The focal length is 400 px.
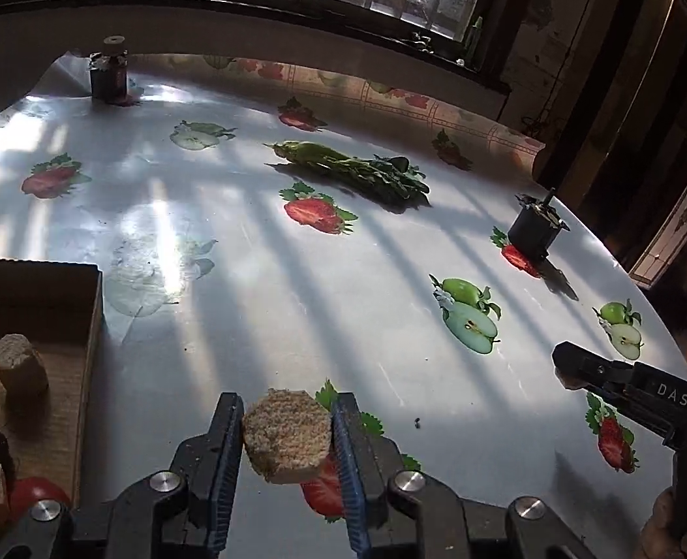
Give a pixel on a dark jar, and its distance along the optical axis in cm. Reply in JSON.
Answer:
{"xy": [108, 75], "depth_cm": 44.6}

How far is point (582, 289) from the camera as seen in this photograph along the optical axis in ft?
1.55

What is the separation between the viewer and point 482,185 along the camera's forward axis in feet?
2.02

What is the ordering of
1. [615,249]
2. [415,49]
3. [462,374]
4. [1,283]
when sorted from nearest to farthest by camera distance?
[1,283], [462,374], [415,49], [615,249]

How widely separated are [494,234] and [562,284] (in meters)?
0.11

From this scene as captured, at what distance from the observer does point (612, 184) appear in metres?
1.20

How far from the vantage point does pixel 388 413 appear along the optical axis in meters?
0.24

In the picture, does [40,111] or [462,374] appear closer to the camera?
[462,374]

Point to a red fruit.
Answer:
(38, 496)

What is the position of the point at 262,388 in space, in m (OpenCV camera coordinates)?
(-0.047, 0.064, 0.226)

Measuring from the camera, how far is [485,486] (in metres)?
0.22

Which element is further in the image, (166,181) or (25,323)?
(166,181)

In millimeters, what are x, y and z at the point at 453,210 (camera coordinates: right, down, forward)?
(141, -88, 495)

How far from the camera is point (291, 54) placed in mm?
1087

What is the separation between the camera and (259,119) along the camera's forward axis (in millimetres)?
532

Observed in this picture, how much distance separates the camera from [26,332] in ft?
0.61

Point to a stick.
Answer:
[549, 196]

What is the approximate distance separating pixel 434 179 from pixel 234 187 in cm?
30.2

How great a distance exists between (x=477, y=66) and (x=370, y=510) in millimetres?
1484

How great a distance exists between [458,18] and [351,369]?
4.699ft
